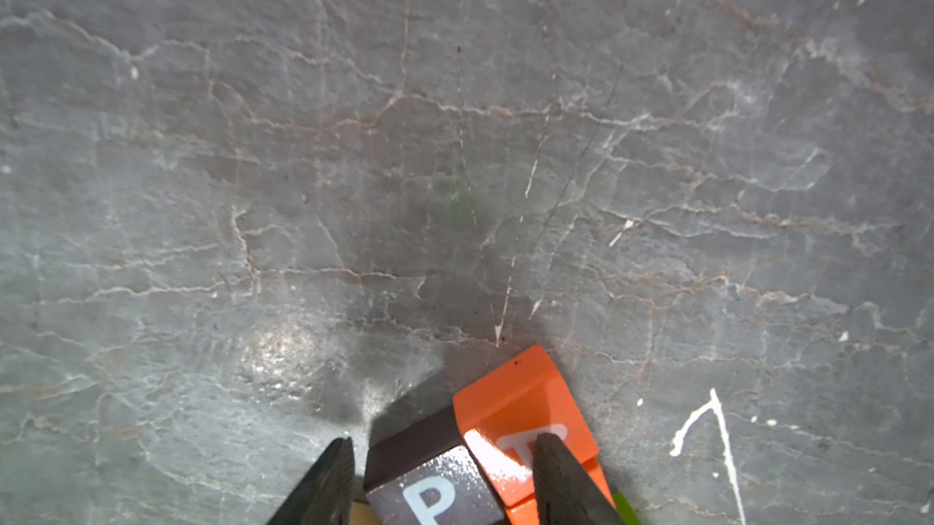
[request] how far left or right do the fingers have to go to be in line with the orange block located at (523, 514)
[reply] Right: 2 centimetres
